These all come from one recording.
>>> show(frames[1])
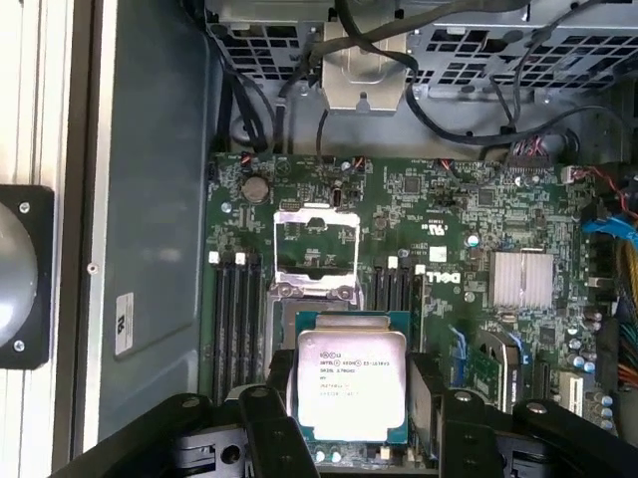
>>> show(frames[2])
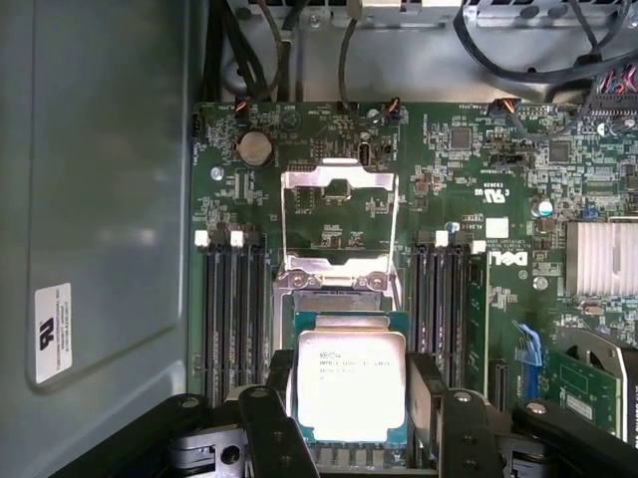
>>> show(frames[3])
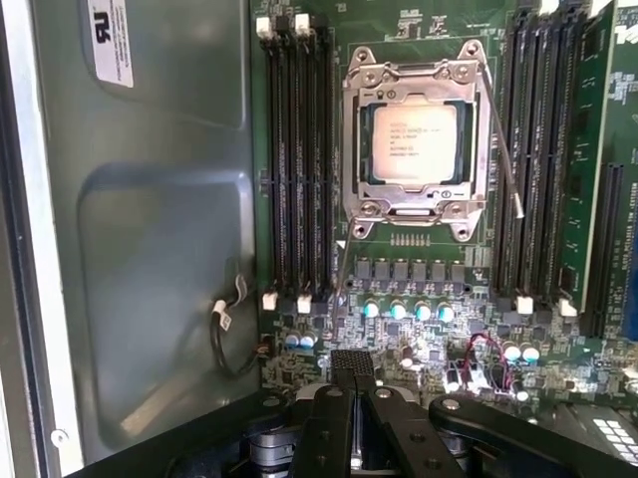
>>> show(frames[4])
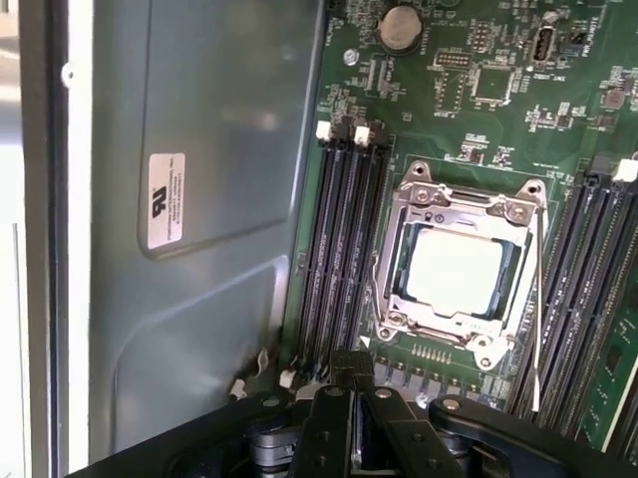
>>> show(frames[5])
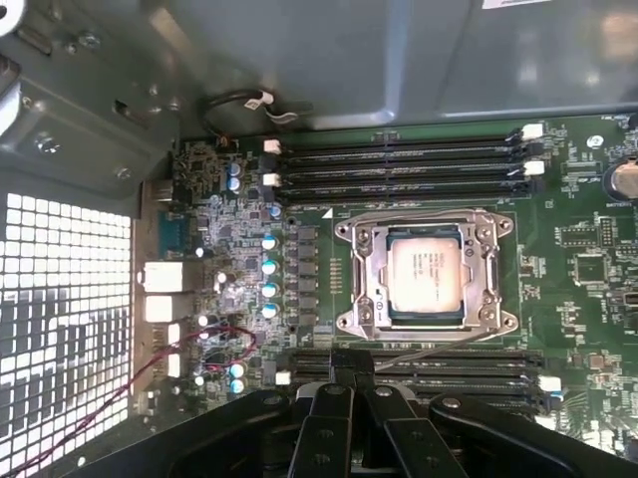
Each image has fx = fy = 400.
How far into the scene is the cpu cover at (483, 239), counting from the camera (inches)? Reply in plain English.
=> It's about 8.8 inches away.
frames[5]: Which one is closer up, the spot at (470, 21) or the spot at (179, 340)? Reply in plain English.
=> Going with the spot at (470, 21).
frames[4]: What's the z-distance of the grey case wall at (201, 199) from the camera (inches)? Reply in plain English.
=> 5.7 inches.
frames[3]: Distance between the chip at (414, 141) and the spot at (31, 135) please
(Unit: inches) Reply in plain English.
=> I get 6.5 inches.
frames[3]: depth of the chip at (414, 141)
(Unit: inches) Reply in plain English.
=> Roughly 8.0 inches.
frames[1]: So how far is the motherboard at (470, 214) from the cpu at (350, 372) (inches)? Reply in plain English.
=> That's roughly 8.0 inches.
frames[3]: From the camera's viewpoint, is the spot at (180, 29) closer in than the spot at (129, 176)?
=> No.
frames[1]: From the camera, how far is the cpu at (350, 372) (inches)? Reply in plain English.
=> About 5.8 inches from the camera.
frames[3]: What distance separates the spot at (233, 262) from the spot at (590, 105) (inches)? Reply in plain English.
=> I'd say 7.5 inches.
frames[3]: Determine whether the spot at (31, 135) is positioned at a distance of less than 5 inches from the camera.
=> Yes.
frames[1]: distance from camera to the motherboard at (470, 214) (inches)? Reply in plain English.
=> It's about 12.1 inches away.
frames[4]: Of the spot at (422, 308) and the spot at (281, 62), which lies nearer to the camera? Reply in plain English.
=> Pretty sure it's the spot at (281, 62).
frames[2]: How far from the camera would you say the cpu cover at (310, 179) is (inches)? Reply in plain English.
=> That's 8.1 inches.
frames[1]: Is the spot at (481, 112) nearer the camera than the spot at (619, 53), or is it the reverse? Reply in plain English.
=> It's the spot at (619, 53).
